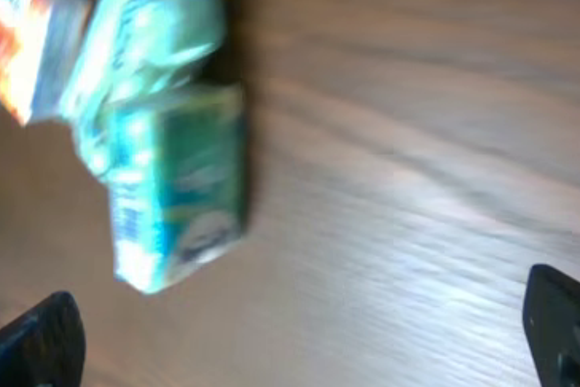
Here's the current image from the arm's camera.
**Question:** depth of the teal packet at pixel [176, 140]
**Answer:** 19.3 cm from the camera.

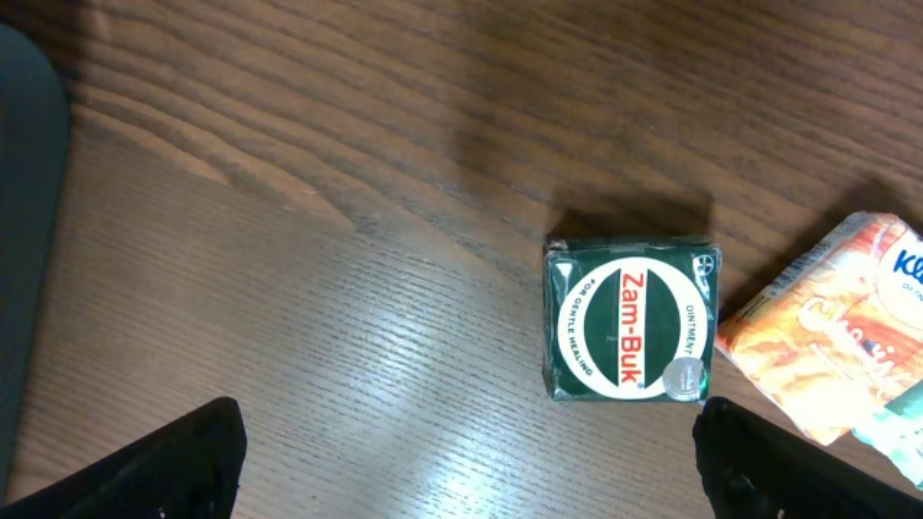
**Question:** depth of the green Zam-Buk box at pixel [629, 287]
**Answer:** 17.2 cm from the camera.

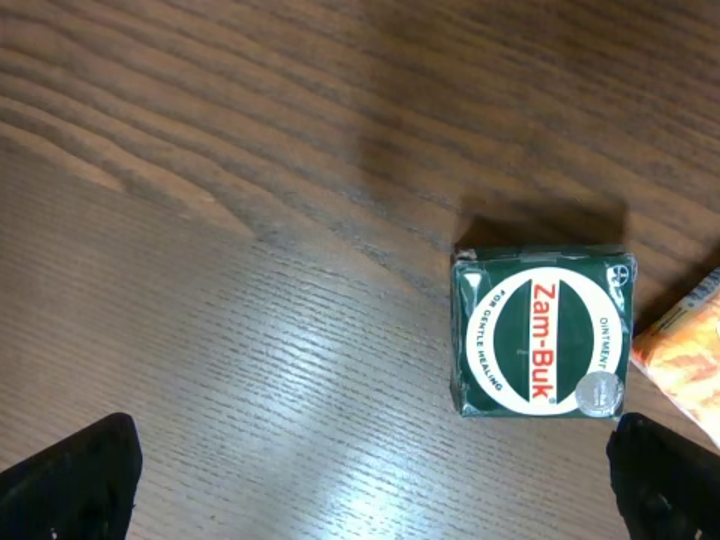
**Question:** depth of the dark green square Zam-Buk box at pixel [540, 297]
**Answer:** 17.2 cm from the camera.

